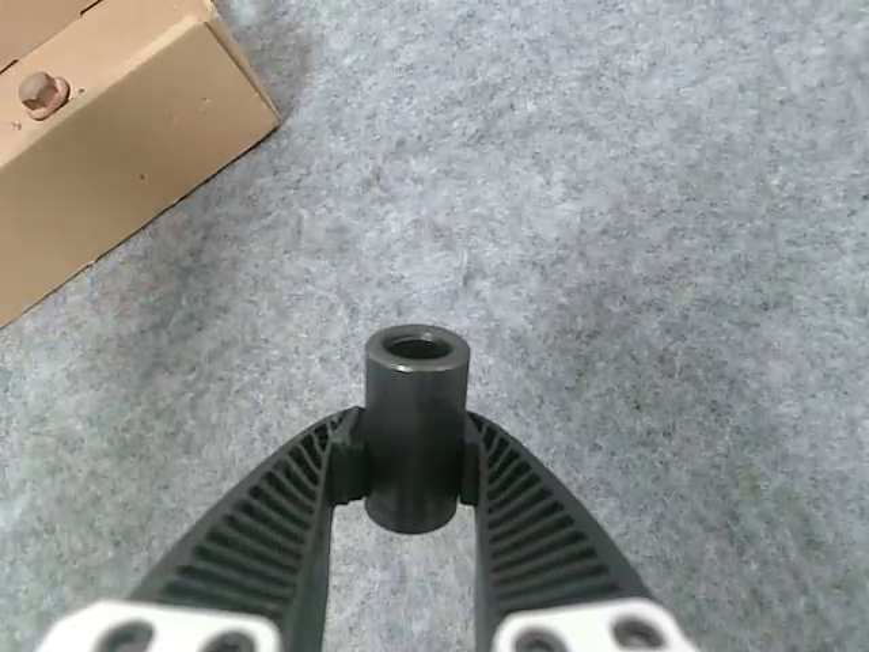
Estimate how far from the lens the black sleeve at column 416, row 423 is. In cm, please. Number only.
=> 11.8
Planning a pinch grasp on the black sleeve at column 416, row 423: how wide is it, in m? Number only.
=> 0.020
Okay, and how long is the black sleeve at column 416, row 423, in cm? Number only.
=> 4.3
